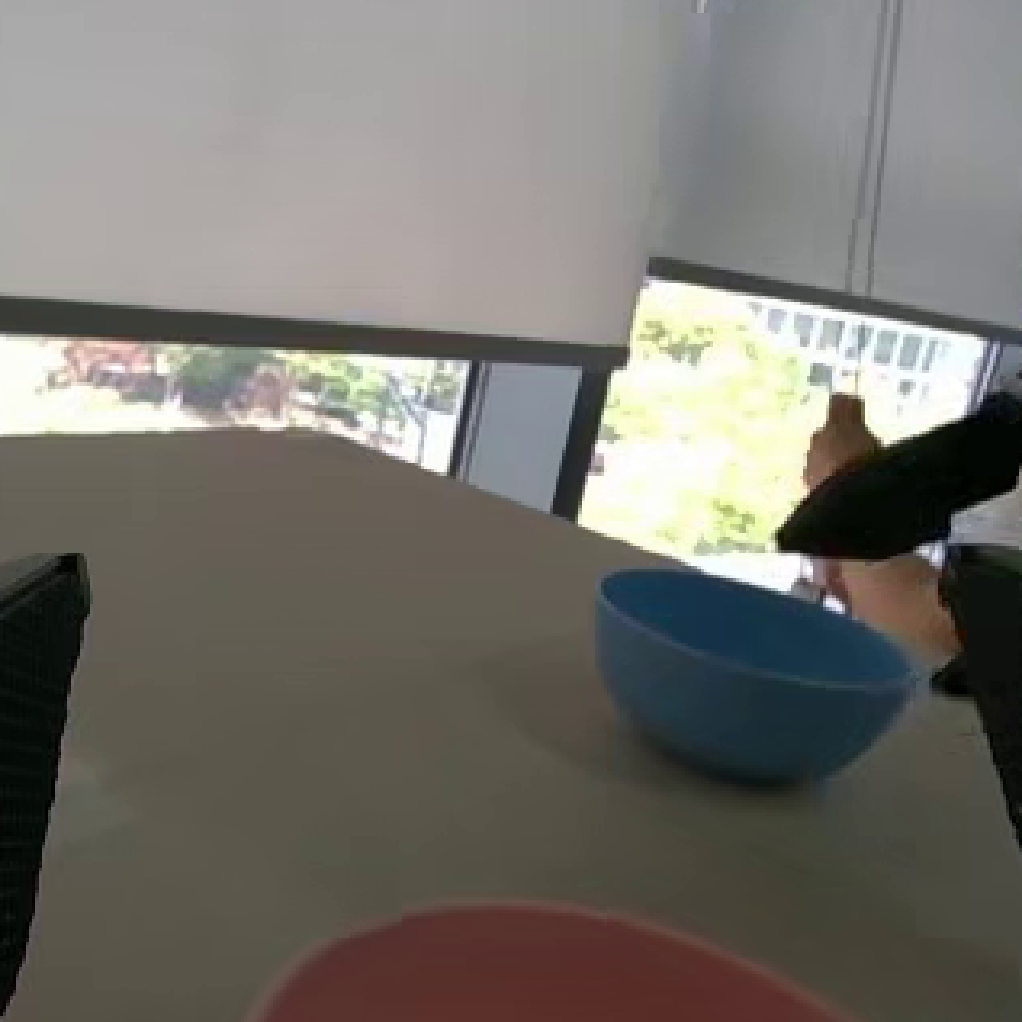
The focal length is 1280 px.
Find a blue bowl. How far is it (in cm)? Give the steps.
Location: (750, 673)
Endpoints: (596, 641), (892, 725)
Size in the image = sqrt((892 - 596)^2 + (725 - 641)^2) = 308 px
Actual size: about 11.8 cm
Distance = focal length * actual size / size in the image = 1280 * 11.8 / 308 = 49.0 cm
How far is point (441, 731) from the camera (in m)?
0.498
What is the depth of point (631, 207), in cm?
118.7
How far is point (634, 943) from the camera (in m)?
0.284
